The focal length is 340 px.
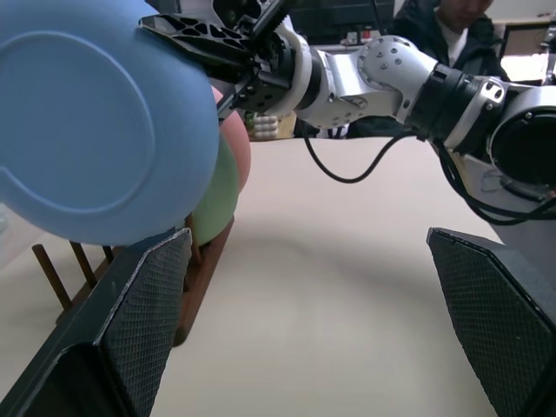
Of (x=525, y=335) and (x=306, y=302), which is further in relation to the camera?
(x=306, y=302)

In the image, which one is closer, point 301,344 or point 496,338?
point 496,338

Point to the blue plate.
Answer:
[96, 130]

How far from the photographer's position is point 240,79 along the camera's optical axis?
25.6 cm

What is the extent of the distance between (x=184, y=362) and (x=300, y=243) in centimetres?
18.9

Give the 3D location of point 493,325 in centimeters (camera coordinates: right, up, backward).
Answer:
(4.5, -2.4, -7.1)

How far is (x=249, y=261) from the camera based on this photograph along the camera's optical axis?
38.6cm

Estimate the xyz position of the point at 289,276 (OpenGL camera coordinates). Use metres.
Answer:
(0.013, -0.066, -0.360)

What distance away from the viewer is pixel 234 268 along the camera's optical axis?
14.85 inches

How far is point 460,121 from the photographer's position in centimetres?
27.9

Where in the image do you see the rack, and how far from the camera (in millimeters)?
[204, 261], 362 millimeters

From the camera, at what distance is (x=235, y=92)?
10.21 inches

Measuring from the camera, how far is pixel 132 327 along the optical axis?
0.212 feet

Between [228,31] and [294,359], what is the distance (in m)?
0.250

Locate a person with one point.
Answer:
(452, 21)

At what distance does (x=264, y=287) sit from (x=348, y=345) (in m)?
0.104

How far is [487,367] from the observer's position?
0.240 feet

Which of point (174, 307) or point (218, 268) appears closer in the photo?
point (174, 307)

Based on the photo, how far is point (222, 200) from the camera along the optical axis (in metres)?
0.339

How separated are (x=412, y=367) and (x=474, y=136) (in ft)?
0.628
